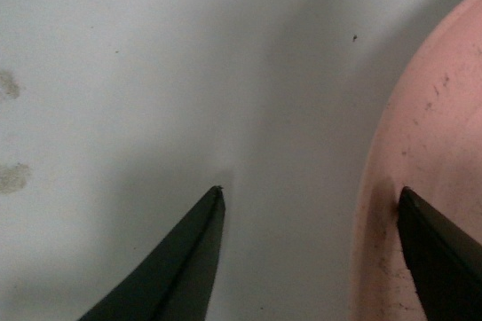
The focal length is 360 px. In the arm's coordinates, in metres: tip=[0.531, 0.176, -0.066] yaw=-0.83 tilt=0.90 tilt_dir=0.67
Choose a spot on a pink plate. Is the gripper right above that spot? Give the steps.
Pink plate: at (465, 134)
Where the gripper would land: (300, 191)
Offset right in the image: about 0.054 m
Offset up in the image: about 0.020 m
Image right, in the arm's axes = (cos(yaw), sin(yaw)) = (cos(-0.83), sin(-0.83)) = (0.675, -0.738)
Image up, in the arm's axes = (-sin(yaw), cos(yaw)) = (0.738, 0.675)
Move = offset right * image right + offset up * image up = 0.054 * (0.675, -0.738) + 0.020 * (0.738, 0.675) = (0.051, -0.026) m
Target = tip + move = (0.531, 0.176) + (0.051, -0.026) = (0.582, 0.150) m
Distance to move = sqrt(0.051^2 + (-0.026)^2) = 0.057 m
Lined up (within 0.02 m)? 0.057 >= 0.02, so no
